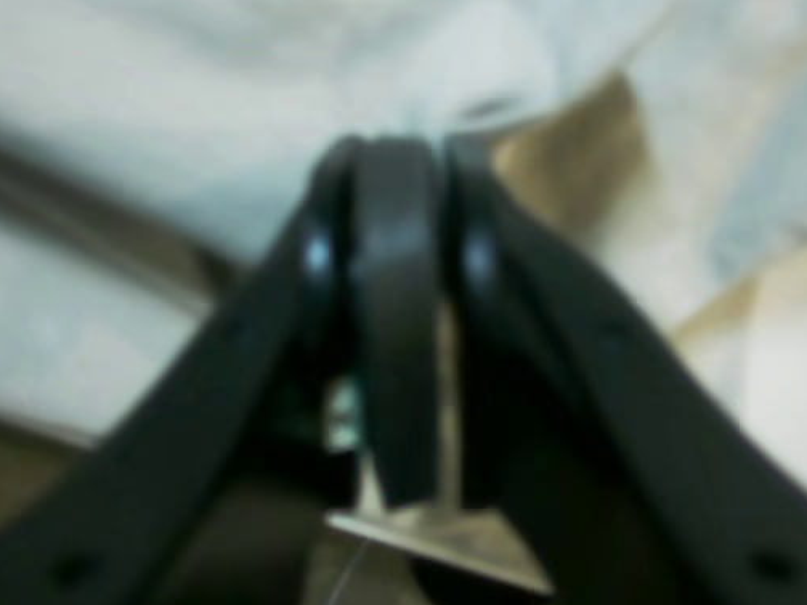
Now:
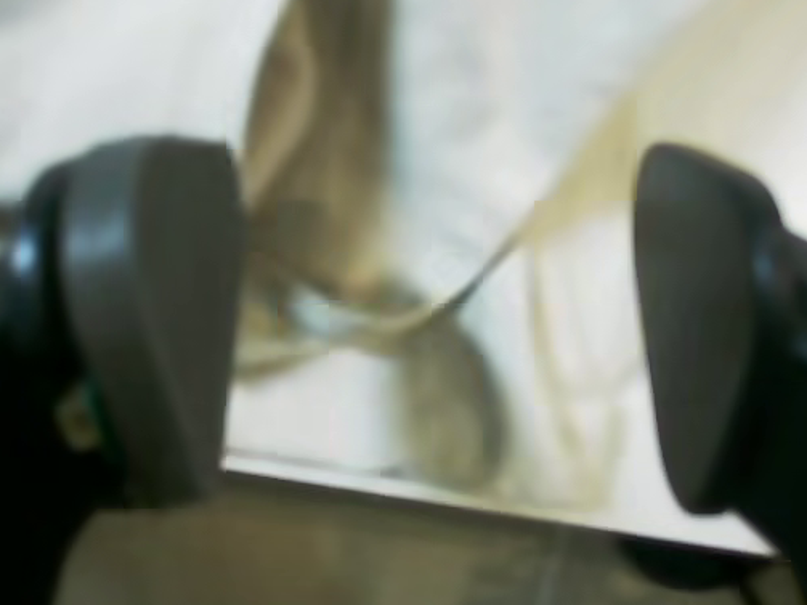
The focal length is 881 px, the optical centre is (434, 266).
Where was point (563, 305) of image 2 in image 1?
hidden
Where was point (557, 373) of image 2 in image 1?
hidden
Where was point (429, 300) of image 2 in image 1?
hidden
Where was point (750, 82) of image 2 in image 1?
out of view
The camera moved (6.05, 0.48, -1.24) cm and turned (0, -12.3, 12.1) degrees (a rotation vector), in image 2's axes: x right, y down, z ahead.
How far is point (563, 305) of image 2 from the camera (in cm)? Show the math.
In image 1: hidden, so can't triangulate
Depth: about 17.4 cm
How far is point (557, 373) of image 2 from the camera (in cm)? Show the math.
In image 1: hidden, so can't triangulate
Depth: about 17.8 cm
